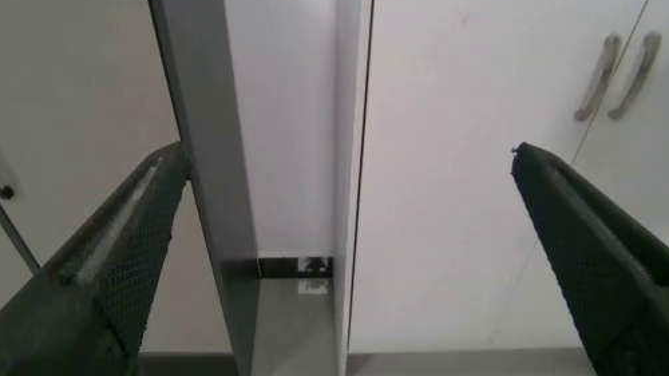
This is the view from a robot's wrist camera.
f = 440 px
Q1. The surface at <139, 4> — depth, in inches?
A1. 10.8 inches

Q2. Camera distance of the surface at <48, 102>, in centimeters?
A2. 31.7 centimeters

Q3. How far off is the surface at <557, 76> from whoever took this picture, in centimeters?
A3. 31.8 centimeters

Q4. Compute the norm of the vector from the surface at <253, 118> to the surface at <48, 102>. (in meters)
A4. 0.261 meters

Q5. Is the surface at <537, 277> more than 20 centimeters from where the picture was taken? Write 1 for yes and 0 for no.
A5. 1

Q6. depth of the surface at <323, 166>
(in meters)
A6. 0.611 meters

